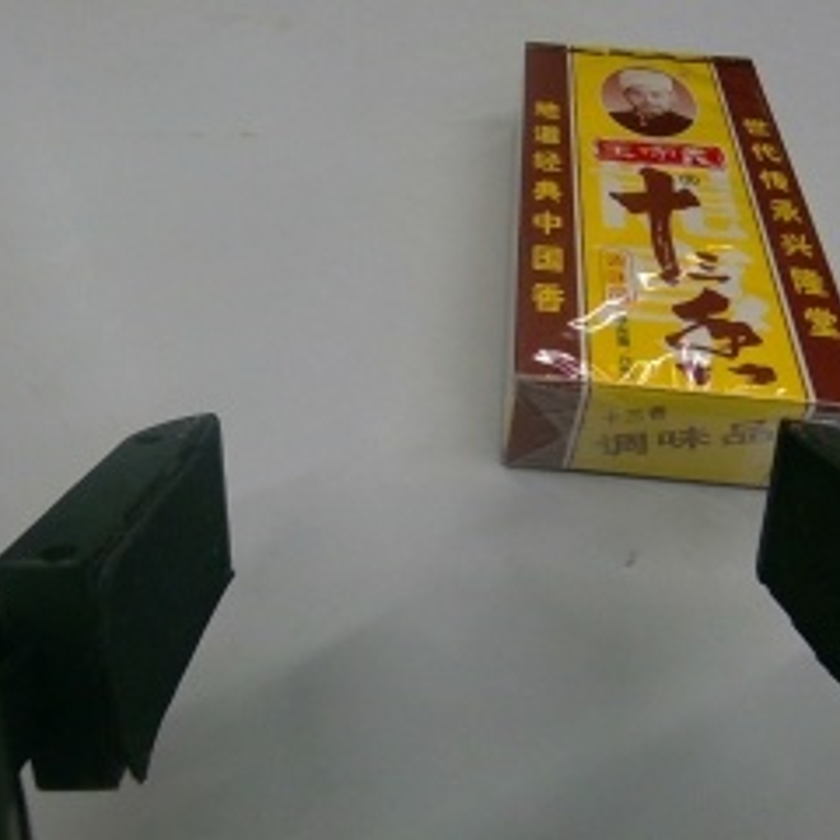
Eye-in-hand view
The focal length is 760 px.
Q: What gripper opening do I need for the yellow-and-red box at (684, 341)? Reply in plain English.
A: Side to side, the width of the yellow-and-red box at (684, 341) is about 5.7 cm.
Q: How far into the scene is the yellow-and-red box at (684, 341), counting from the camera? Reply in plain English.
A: Looking through the camera, the yellow-and-red box at (684, 341) is about 12.8 cm away.
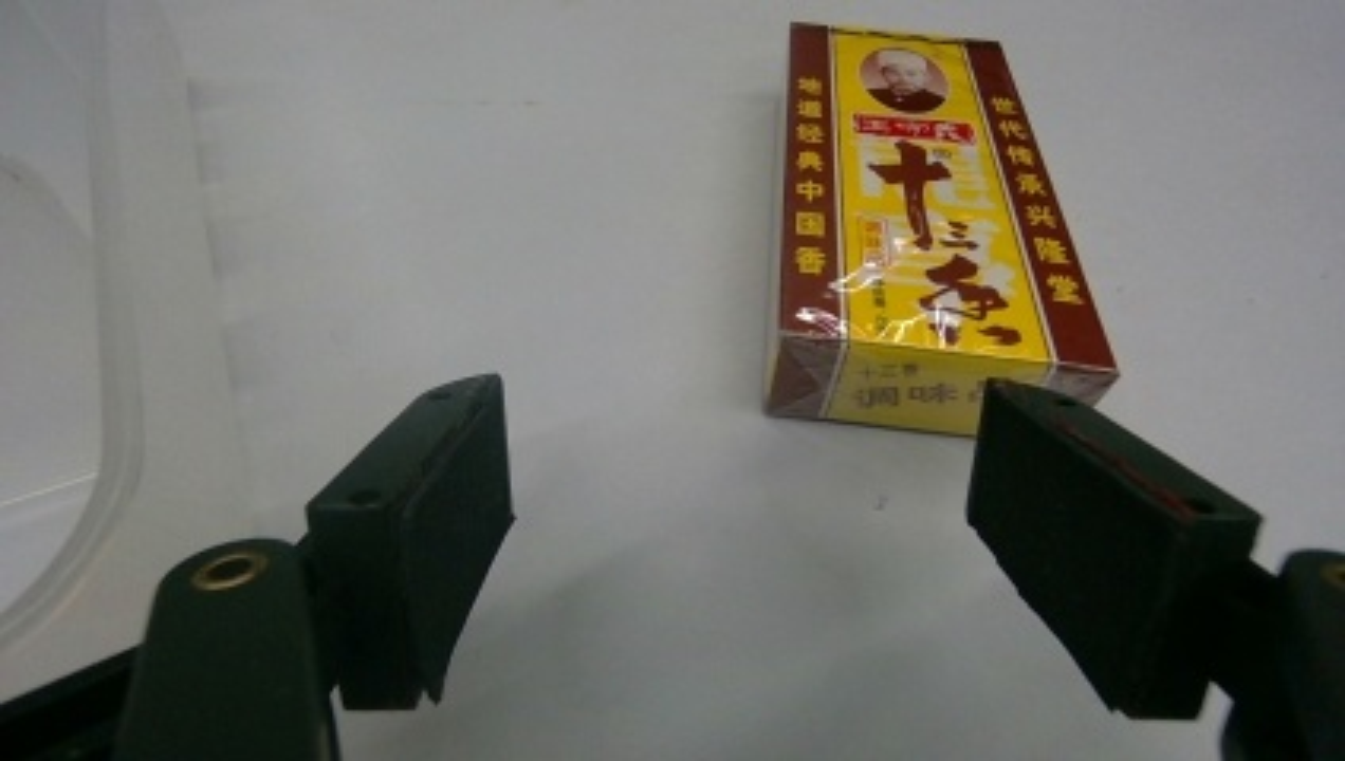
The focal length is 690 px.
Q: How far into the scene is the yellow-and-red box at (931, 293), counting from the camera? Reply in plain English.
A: Looking through the camera, the yellow-and-red box at (931, 293) is about 12.7 cm away.
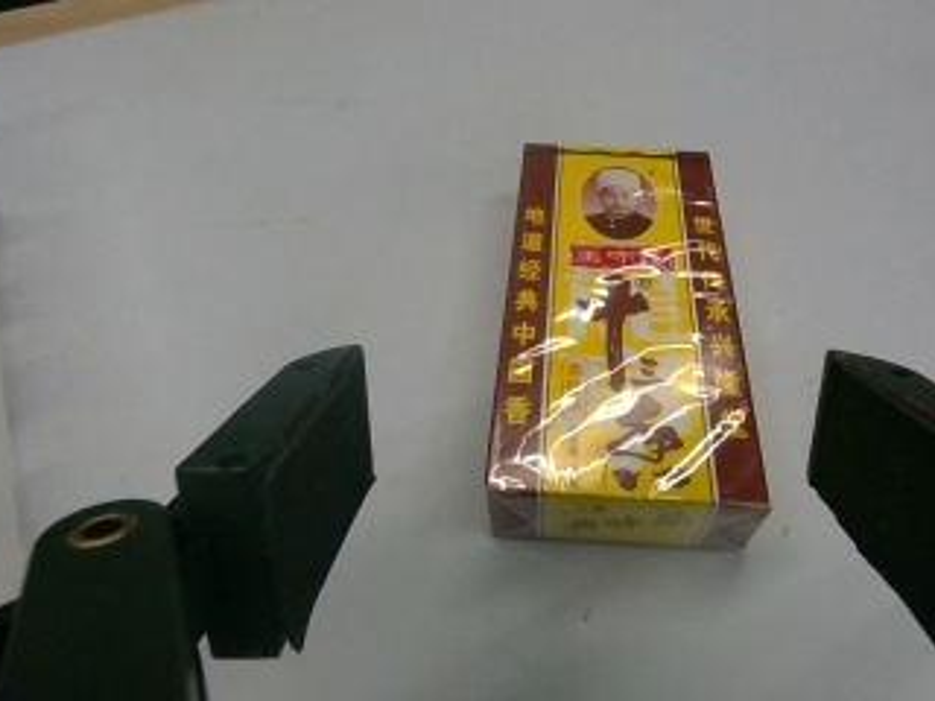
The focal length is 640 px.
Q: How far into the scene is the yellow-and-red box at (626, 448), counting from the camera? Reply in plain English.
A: Looking through the camera, the yellow-and-red box at (626, 448) is about 13.5 cm away.
